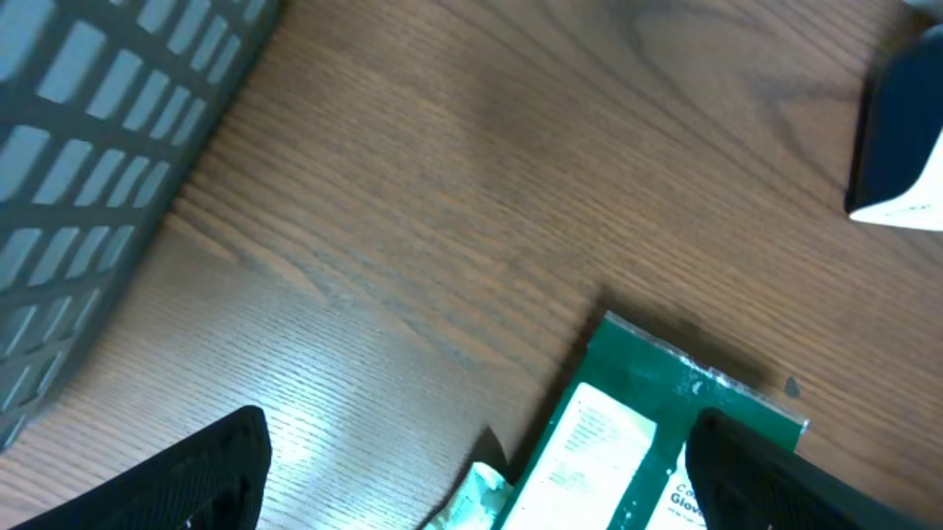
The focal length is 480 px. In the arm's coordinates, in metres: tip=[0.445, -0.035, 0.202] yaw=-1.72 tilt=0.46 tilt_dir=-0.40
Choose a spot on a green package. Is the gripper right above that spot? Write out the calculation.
Green package: at (604, 480)
Going straight down, the gripper lands at: (432, 315)
Gap right in the picture ≈ 0.097 m
Gap up in the picture ≈ -0.091 m
Picture right, in the arm's axes = (cos(yaw), sin(yaw)) = (cos(-1.72), sin(-1.72)) = (-0.149, -0.989)
Picture up, in the arm's axes = (-sin(yaw), cos(yaw)) = (0.989, -0.149)
Move = gap right × picture right + gap up × picture up = 0.097 × (-0.149, -0.989) + (-0.091) × (0.989, -0.149) = (-0.104, -0.082) m
Target = tip + move = (0.445, -0.035) + (-0.104, -0.082) = (0.341, -0.117) m
Distance to move = √((-0.104)² + (-0.082)²) = 0.132 m
Lined up (within 0.02 m)? 0.132 ≥ 0.02, so no
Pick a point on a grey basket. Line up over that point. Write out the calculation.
Grey basket: at (123, 68)
Going straight down, the gripper lands at: (432, 315)
Gap right in the picture ≈ -0.116 m
Gap up in the picture ≈ 0.103 m
Picture right, in the arm's axes = (cos(yaw), sin(yaw)) = (cos(-1.72), sin(-1.72)) = (-0.149, -0.989)
Picture up, in the arm's axes = (-sin(yaw), cos(yaw)) = (0.989, -0.149)
Move = gap right × picture right + gap up × picture up = -0.116 × (-0.149, -0.989) + 0.103 × (0.989, -0.149) = (0.119, 0.099) m
Target = tip + move = (0.445, -0.035) + (0.119, 0.099) = (0.564, 0.064) m
Distance to move = √(0.119² + 0.099²) = 0.155 m
Lined up before the move (within 0.02 m)? 0.155 ≥ 0.02, so no
